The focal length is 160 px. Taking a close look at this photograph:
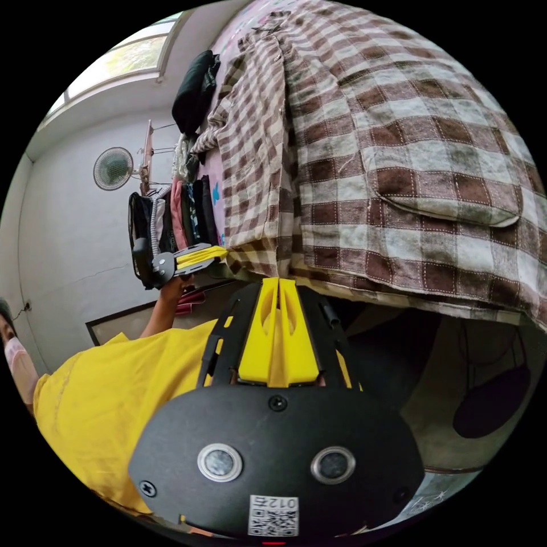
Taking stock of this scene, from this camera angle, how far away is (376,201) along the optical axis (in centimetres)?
13.9

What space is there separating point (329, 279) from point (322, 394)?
0.209m

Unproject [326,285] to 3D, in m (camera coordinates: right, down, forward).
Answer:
(0.085, 0.012, 0.249)

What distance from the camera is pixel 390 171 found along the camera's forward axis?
0.376 ft

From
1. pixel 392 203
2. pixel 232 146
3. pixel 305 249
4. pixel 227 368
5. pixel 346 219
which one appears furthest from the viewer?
pixel 232 146

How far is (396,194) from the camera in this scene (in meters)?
0.118

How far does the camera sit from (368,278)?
0.173 m

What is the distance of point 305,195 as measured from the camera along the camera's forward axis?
22.0cm

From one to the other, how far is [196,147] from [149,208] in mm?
423

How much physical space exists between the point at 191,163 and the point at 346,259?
1122mm

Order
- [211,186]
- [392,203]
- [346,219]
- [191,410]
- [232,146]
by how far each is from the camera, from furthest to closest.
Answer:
[211,186], [232,146], [346,219], [392,203], [191,410]

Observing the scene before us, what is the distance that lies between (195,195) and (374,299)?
0.813 meters

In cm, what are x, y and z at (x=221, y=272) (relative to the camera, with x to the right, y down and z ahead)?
(-25.2, -2.6, 75.2)

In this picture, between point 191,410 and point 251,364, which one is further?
point 251,364

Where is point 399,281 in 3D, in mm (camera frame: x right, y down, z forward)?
(134, 4, 138)

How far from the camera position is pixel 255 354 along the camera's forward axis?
65mm

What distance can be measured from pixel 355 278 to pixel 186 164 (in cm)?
119.0

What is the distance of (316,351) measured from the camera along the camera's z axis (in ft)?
0.218

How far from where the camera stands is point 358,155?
0.141 metres

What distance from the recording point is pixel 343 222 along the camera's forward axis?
0.604ft

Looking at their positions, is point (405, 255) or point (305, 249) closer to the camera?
point (405, 255)

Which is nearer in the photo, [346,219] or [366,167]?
[366,167]

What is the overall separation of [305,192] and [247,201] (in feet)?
0.708
